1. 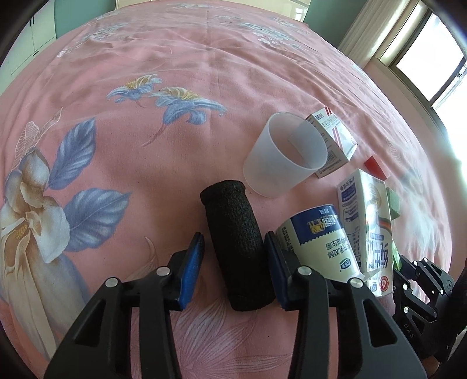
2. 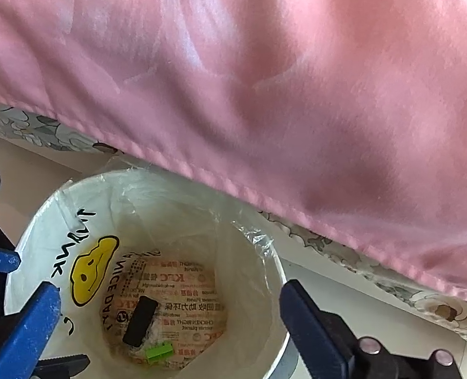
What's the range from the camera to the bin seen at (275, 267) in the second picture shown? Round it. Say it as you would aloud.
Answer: twenty-three centimetres
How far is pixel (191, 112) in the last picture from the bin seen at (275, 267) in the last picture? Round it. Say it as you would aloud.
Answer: sixteen centimetres
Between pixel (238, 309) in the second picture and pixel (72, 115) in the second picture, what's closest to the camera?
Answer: pixel (72, 115) in the second picture
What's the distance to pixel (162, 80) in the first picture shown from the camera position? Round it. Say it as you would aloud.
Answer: seventeen centimetres
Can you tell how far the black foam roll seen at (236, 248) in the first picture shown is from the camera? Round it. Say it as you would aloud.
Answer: ten centimetres
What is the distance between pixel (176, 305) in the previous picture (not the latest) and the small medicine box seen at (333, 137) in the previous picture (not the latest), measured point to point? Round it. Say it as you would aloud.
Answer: seventeen centimetres
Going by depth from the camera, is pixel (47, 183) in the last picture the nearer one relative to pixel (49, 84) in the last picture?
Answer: nope
